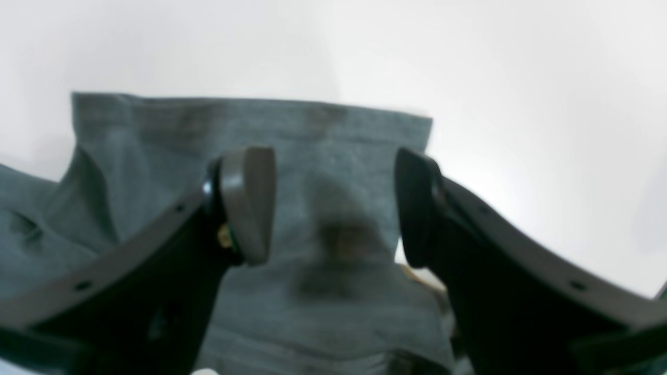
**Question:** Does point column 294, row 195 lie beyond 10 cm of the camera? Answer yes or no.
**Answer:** Yes

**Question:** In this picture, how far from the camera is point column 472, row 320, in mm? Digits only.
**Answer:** 71

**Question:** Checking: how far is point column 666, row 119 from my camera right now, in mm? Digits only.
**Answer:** 148

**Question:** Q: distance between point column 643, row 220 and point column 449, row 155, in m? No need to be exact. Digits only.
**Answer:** 0.14

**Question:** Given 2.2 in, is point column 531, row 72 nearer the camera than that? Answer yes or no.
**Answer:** No

